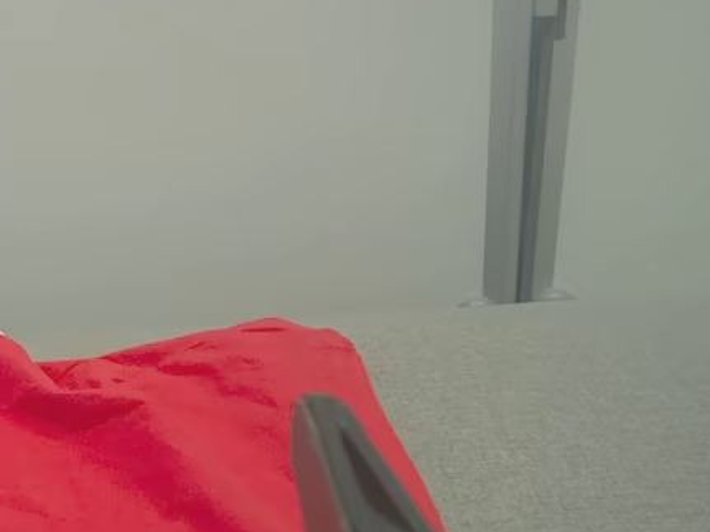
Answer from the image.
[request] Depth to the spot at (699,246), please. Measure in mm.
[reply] That's 844 mm.
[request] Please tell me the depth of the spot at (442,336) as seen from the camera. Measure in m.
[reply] 0.481 m or so.
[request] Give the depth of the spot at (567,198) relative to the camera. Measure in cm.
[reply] It's about 81.5 cm away.
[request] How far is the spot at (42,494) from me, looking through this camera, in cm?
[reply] 31.2 cm, roughly.
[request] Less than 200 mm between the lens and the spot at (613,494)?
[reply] Nope
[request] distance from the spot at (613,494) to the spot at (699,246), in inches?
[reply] Estimated: 22.0 in.
